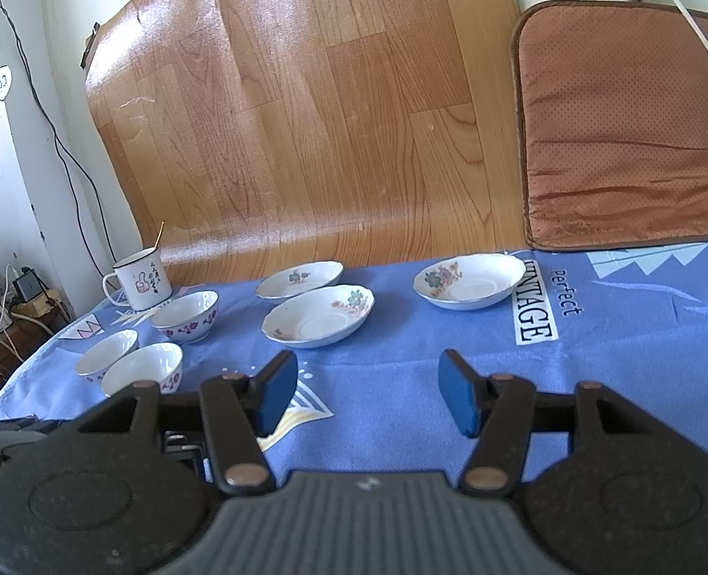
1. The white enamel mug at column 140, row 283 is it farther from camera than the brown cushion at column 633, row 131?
Yes
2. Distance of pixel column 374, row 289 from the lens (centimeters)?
Pixel column 374, row 289 sits about 47.7 centimeters away.
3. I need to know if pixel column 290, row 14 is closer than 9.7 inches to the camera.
No
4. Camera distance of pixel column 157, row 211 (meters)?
0.721 meters.
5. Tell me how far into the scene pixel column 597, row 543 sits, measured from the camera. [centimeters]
The depth is 3.9 centimeters.
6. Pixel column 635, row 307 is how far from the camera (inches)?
It's 11.3 inches away.
